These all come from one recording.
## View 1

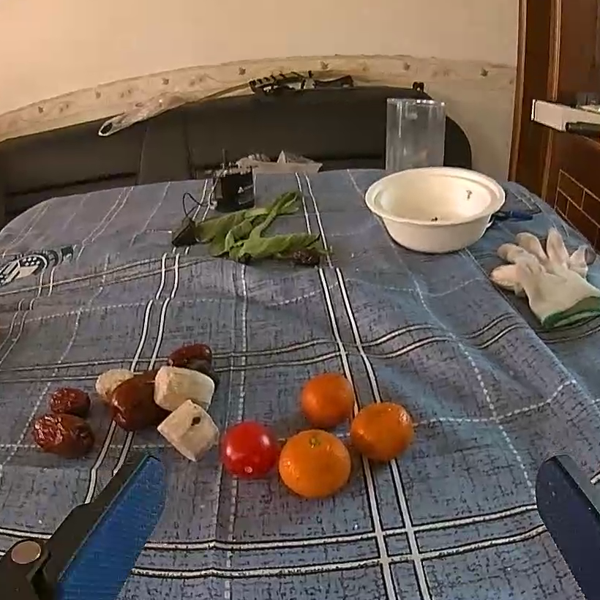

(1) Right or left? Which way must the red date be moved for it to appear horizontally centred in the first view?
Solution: Right.
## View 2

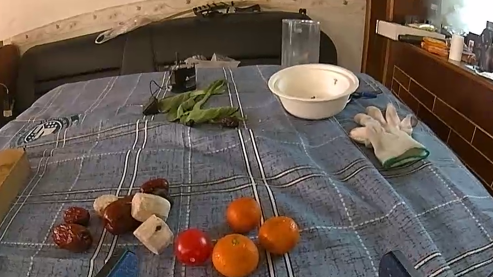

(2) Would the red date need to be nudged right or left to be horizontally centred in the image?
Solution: Right.
